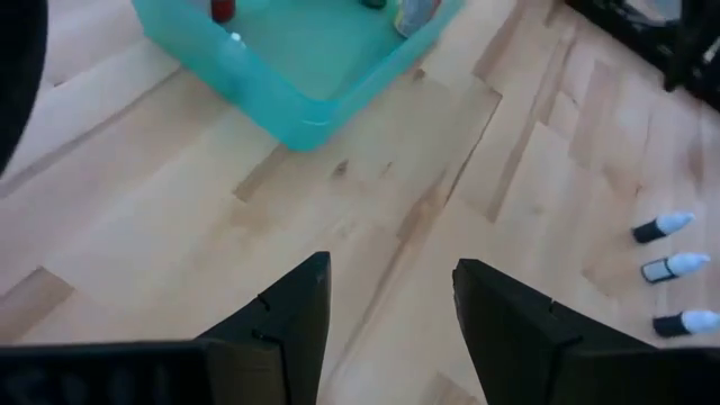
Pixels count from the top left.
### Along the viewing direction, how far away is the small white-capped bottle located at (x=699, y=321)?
28.1 centimetres

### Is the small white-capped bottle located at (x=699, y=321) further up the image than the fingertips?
no

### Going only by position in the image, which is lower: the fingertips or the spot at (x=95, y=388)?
the spot at (x=95, y=388)

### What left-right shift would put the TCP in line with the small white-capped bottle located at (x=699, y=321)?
right by 25.2 centimetres

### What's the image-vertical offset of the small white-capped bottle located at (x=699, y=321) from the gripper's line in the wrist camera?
down by 12.5 centimetres

